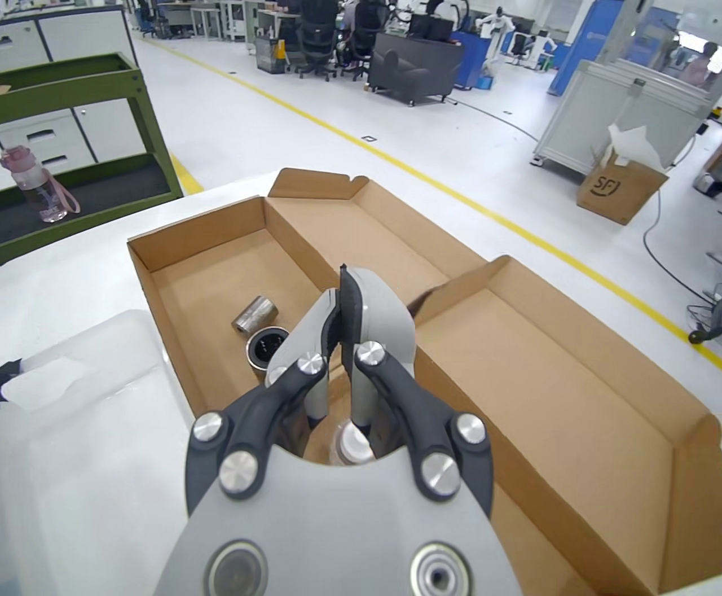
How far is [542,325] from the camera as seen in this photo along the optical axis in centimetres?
38.0

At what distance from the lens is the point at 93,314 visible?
1.215 feet

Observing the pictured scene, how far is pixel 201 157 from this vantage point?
1.901m

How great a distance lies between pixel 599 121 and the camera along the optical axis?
1747 millimetres

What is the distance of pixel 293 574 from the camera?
4.3 centimetres

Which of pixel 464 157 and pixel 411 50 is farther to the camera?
pixel 411 50

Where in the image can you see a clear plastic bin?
(69, 396)

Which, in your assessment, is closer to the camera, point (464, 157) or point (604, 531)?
point (604, 531)

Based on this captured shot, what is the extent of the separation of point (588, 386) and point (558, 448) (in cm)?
12.6

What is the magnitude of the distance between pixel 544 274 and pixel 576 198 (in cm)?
110.1

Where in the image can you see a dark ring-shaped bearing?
(264,347)

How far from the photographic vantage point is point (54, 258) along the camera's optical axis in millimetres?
429

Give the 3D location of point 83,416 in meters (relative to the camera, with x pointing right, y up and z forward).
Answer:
(-0.301, -0.148, 0.286)

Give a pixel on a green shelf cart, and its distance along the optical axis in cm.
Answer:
(154,130), 67.8 cm

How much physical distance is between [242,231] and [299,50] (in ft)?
14.037

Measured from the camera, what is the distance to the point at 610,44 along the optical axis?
5.216ft

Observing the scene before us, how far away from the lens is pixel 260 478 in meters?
0.056

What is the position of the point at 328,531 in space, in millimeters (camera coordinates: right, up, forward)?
(-4, -46, 49)

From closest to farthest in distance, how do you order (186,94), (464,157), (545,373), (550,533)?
1. (550,533)
2. (545,373)
3. (464,157)
4. (186,94)

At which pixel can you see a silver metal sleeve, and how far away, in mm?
(254, 314), 358 mm

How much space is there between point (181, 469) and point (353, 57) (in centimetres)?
475.7
